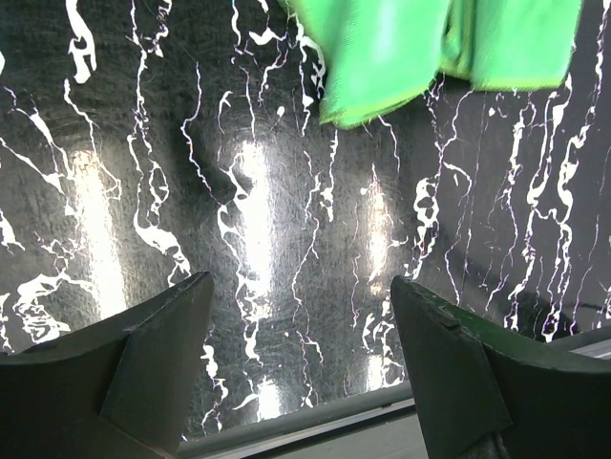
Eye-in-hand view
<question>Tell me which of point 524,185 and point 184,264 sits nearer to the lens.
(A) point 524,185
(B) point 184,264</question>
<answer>B</answer>
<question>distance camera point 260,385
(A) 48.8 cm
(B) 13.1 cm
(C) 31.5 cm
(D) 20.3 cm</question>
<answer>C</answer>
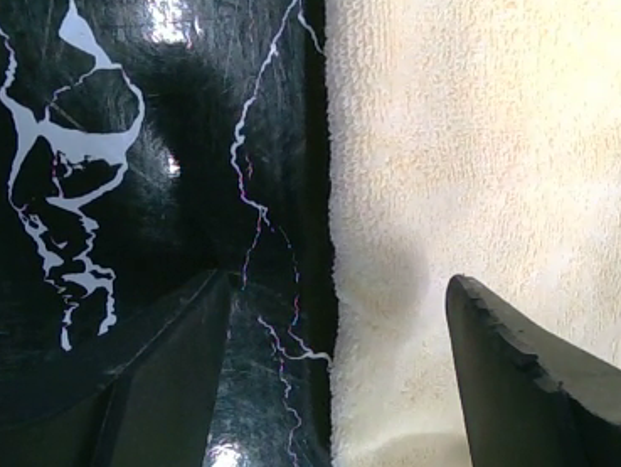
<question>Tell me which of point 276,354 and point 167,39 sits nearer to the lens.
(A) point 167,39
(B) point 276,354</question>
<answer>A</answer>
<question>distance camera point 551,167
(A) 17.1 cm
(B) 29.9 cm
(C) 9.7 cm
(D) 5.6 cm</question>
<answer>A</answer>
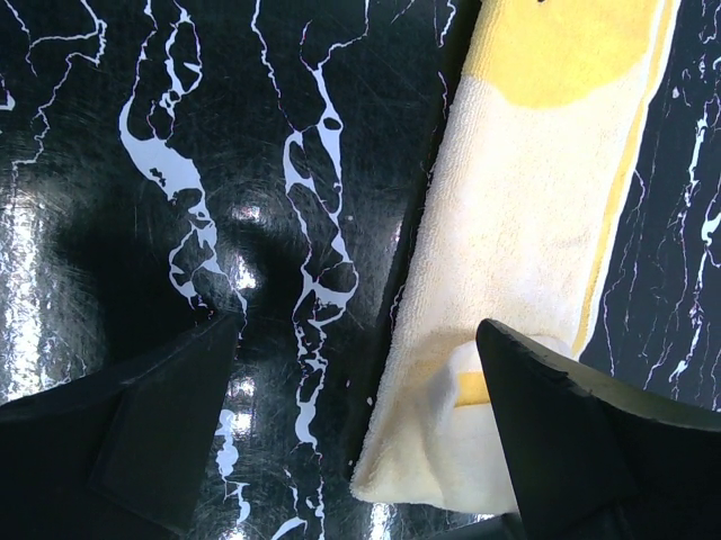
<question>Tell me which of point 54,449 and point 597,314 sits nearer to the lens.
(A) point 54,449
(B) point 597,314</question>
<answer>A</answer>
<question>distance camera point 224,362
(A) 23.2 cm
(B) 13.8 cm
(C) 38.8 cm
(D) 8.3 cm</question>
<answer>B</answer>
